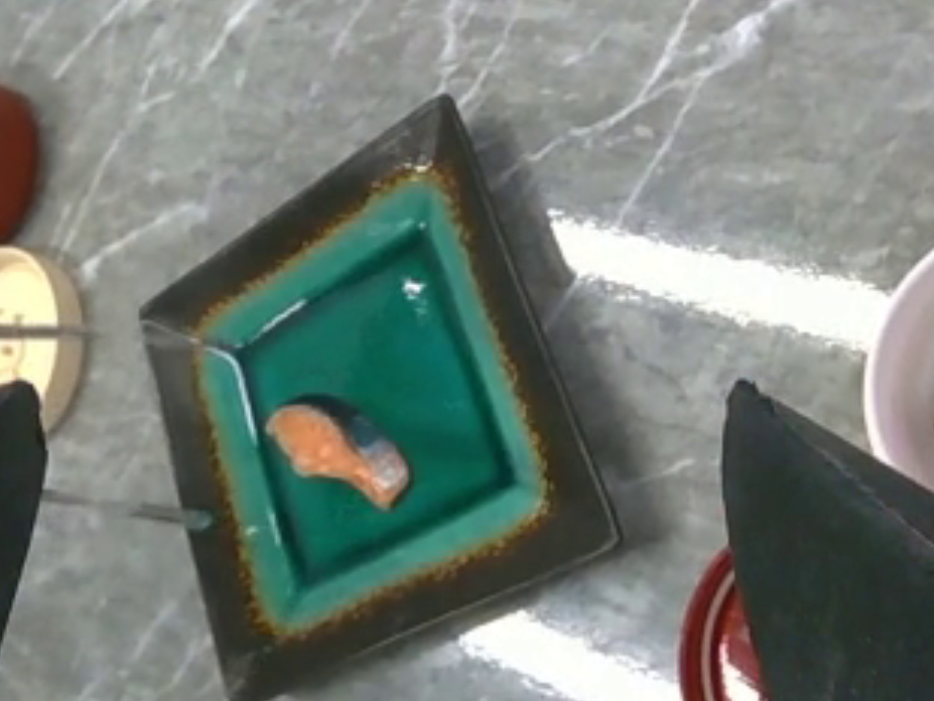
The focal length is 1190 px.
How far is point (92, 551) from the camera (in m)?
0.628
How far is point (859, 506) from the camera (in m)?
0.102
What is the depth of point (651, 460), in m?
0.460
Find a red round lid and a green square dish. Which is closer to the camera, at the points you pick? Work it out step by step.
Red round lid: pixel (714, 642), depth ~ 42.5 cm
Green square dish: pixel (373, 294), depth ~ 53.8 cm
Compare the depths: 42.5 < 53.8
Closer to the camera: red round lid
